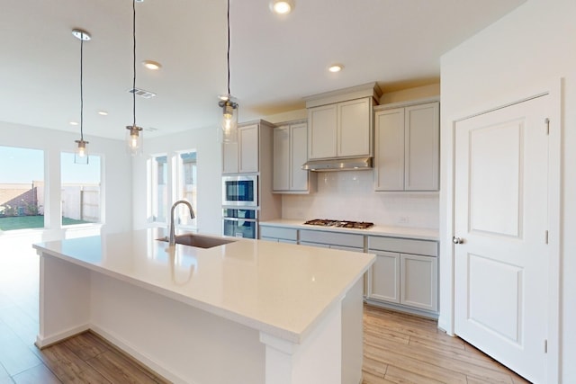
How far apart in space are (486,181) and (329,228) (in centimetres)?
170

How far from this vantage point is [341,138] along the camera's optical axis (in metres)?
3.42

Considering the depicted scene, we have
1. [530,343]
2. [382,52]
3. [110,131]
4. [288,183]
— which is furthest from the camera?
[110,131]

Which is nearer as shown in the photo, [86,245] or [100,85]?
[86,245]

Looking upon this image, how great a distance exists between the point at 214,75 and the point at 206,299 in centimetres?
271

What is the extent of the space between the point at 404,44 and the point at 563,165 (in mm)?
1536

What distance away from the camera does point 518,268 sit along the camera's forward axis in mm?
1953

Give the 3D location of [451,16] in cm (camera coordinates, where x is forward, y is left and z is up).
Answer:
(200, -126, 136)

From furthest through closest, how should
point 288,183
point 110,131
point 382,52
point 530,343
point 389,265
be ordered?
point 110,131, point 288,183, point 389,265, point 382,52, point 530,343

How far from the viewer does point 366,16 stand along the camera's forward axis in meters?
2.00

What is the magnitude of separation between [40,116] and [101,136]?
1575mm

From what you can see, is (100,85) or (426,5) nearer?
(426,5)

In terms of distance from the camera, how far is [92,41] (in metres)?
2.29

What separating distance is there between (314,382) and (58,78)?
13.2 feet

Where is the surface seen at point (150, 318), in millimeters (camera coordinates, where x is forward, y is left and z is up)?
(1954, 1038, -960)

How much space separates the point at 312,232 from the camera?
3465 millimetres

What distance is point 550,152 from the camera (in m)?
1.73

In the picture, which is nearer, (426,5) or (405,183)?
(426,5)

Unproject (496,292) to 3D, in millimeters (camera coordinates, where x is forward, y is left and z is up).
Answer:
(2125, -1714, -829)

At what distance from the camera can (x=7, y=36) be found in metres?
2.21

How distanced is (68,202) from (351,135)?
6.49 meters

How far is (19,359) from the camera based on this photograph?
2.10 meters

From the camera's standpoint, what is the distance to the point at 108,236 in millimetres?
2385
